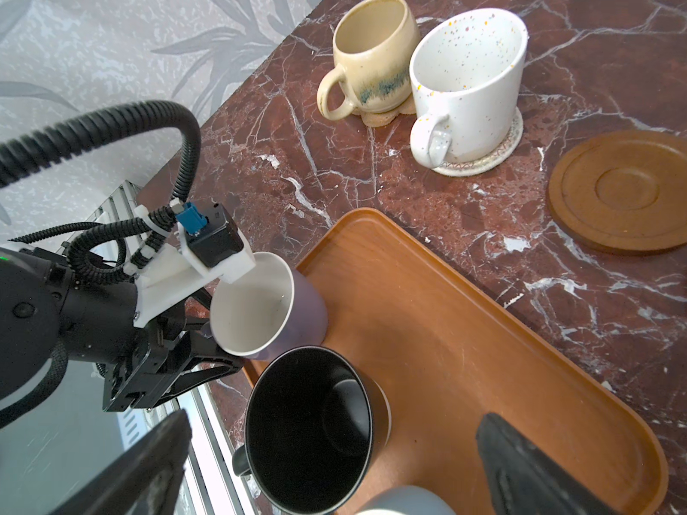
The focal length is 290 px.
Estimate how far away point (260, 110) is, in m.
0.509
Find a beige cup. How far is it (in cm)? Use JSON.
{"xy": [372, 88], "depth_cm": 32.7}
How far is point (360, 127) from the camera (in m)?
0.400
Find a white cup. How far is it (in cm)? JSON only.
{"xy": [467, 58], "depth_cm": 28.6}
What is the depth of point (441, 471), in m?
0.227
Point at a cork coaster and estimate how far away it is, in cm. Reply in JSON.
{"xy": [639, 186], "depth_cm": 24.2}
